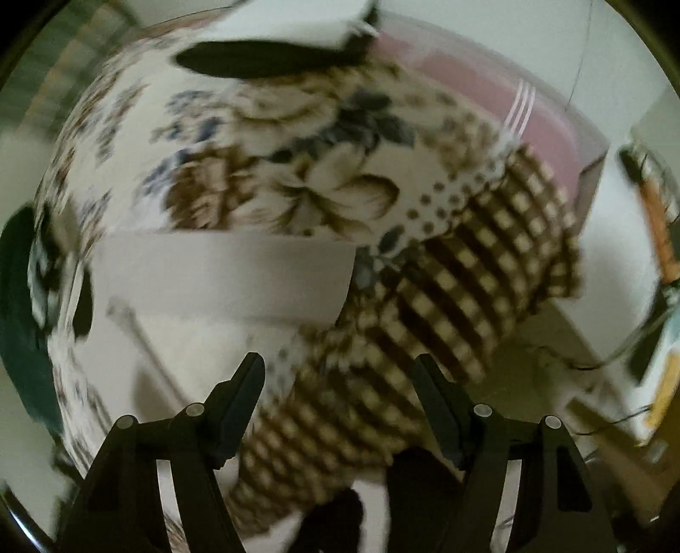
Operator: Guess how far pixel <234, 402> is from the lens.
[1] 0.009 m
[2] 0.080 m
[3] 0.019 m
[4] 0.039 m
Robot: [2]
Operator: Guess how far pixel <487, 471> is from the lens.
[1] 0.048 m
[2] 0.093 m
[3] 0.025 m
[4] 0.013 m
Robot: [1]
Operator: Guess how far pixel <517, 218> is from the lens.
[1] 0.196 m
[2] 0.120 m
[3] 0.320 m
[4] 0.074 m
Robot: [1]
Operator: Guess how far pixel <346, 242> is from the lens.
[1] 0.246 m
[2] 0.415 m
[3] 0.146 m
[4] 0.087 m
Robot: [1]
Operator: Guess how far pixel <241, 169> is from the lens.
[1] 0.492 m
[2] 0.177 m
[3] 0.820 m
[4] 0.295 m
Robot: [4]
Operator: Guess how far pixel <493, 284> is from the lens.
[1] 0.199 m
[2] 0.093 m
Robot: [1]
